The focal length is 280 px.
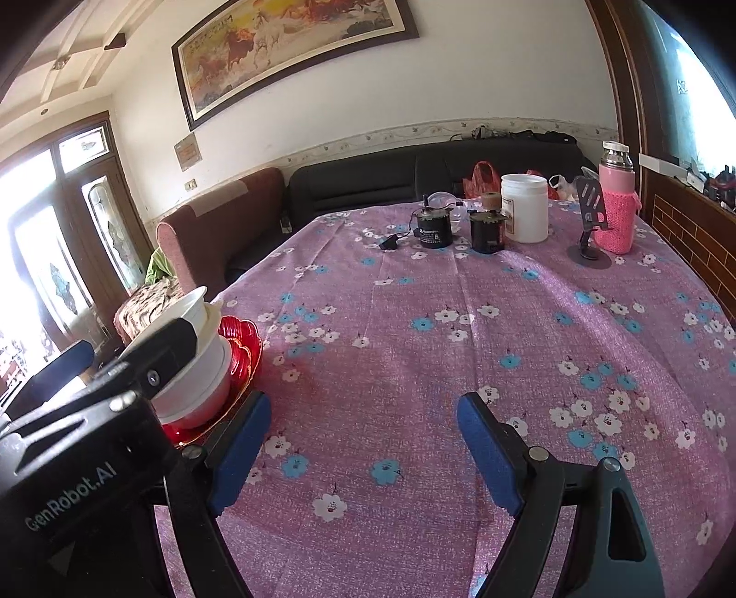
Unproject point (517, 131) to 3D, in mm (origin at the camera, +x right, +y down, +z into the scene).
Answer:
(889, -1072, 1191)

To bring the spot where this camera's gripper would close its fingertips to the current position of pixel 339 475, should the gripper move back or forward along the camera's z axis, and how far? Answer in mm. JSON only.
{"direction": "forward", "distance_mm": 55}

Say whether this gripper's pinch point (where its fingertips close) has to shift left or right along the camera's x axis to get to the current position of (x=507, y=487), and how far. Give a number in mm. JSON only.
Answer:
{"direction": "right", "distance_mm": 40}

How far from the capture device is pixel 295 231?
1.59 meters

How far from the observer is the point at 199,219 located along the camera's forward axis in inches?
46.17

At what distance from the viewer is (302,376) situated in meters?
0.28

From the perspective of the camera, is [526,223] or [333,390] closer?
[333,390]

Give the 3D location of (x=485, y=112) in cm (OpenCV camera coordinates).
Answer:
(69.9, -117.8, 119.7)

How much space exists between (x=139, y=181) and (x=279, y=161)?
195.6 centimetres

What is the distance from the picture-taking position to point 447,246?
451 mm

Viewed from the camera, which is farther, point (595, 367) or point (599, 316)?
point (599, 316)

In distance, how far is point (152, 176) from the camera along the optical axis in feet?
6.68

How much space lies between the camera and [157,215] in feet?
7.72

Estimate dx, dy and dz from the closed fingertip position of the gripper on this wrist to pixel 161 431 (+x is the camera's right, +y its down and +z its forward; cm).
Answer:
(-5.0, -0.9, -7.8)

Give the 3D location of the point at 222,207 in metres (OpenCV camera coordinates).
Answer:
(-0.755, -0.588, 1.301)

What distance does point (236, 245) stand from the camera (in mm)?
1436

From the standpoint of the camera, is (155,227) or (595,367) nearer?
(595,367)

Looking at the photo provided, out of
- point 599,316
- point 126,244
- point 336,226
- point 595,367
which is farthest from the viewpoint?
point 126,244

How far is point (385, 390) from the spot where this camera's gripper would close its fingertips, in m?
0.12

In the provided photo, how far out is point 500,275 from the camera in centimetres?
33.9

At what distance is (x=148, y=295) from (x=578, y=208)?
8.846ft

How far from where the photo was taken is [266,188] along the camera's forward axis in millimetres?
1605

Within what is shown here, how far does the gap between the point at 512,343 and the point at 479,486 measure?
14.8 centimetres

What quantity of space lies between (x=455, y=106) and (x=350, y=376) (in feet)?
5.54

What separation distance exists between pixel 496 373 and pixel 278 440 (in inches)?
7.86

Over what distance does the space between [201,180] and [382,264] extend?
93.66 inches

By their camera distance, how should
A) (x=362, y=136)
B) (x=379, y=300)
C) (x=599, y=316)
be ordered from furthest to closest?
(x=362, y=136)
(x=379, y=300)
(x=599, y=316)
